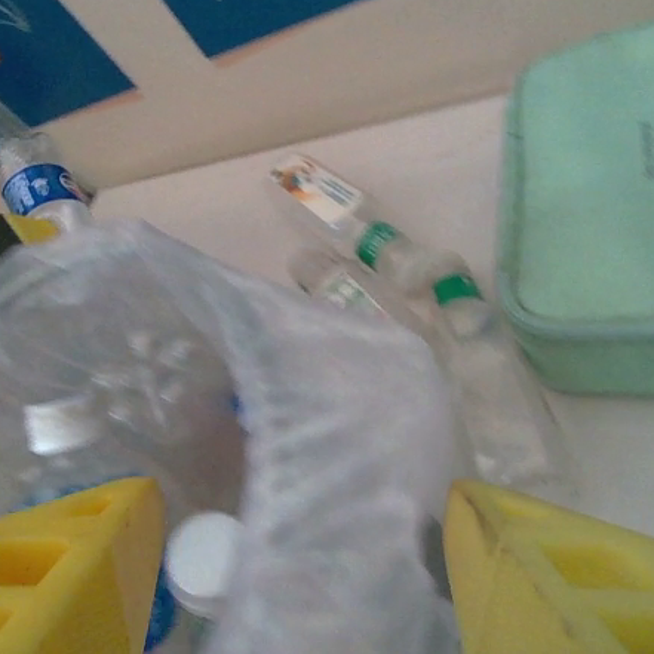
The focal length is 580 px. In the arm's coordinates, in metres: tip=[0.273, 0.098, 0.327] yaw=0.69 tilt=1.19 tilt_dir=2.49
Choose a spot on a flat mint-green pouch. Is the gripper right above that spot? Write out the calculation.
Flat mint-green pouch: at (632, 224)
Spot straight below the gripper: below the picture
Offset right in the picture ≈ 0.097 m
Offset up in the picture ≈ 0.215 m
Picture right, in the arm's axes = (cos(yaw), sin(yaw)) = (cos(0.69), sin(0.69)) = (0.771, 0.637)
Picture up, in the arm's axes = (-sin(yaw), cos(yaw)) = (-0.637, 0.771)
Move = offset right × picture right + offset up × picture up = 0.097 × (0.771, 0.637) + 0.215 × (-0.637, 0.771) = (-0.062, 0.228) m
Target = tip + move = (0.273, 0.098) + (-0.062, 0.228) = (0.211, 0.326) m
Length of the move = √((-0.062)² + 0.228²) = 0.236 m
Lined up (within 0.02 m)? 0.236 ≥ 0.02, so no
